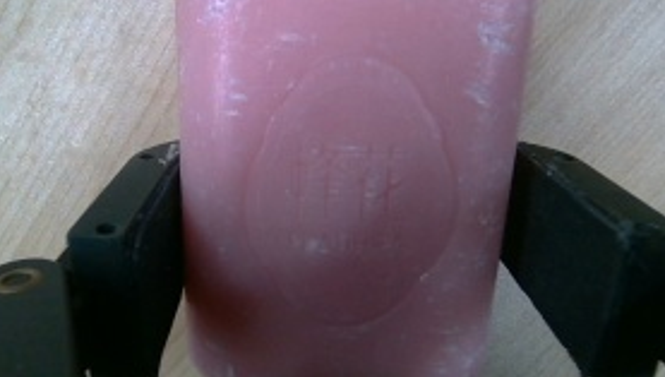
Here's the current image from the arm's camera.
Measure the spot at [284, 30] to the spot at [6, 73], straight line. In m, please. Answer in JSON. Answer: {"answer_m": 0.068}
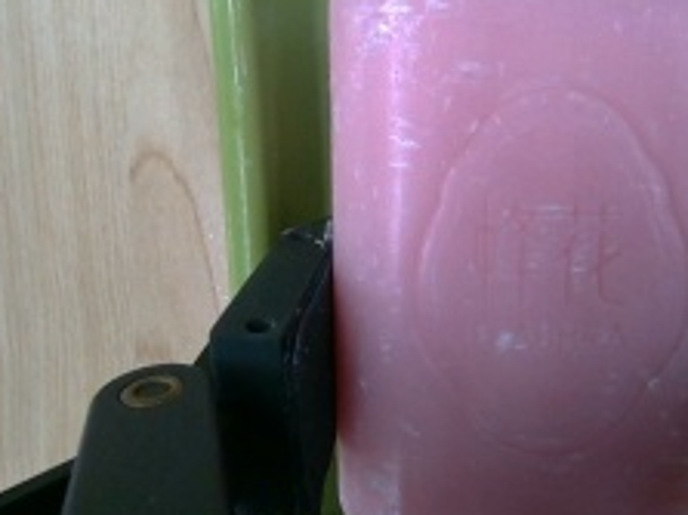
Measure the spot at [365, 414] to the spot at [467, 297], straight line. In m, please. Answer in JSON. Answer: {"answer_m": 0.019}
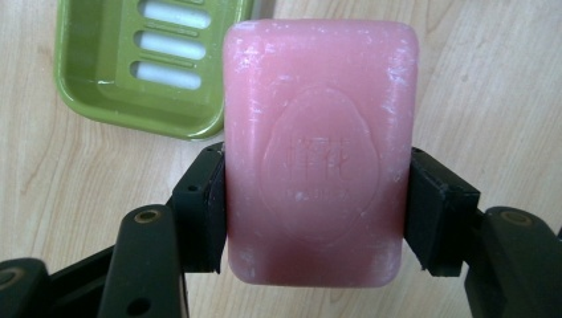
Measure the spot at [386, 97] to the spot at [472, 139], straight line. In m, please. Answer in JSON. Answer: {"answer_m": 0.147}
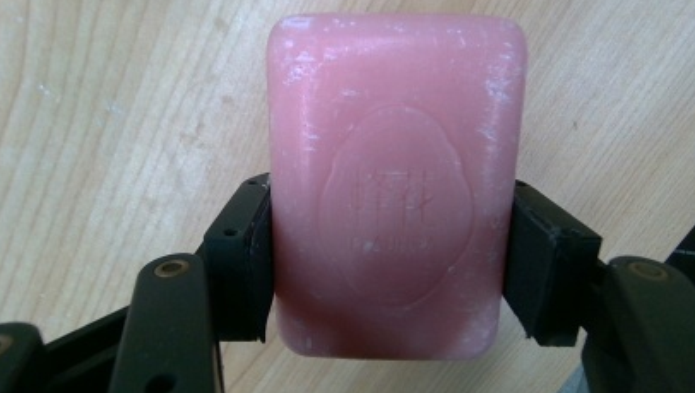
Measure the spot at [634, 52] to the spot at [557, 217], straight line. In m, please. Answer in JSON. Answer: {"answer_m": 0.091}
